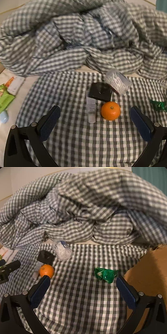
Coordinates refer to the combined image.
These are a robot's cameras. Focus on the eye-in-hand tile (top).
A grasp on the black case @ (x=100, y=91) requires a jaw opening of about 71 millimetres.
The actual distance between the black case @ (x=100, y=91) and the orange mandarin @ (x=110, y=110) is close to 68 millimetres.
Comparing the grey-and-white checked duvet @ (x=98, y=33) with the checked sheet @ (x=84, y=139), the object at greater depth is the grey-and-white checked duvet.
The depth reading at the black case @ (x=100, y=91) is 255 millimetres.
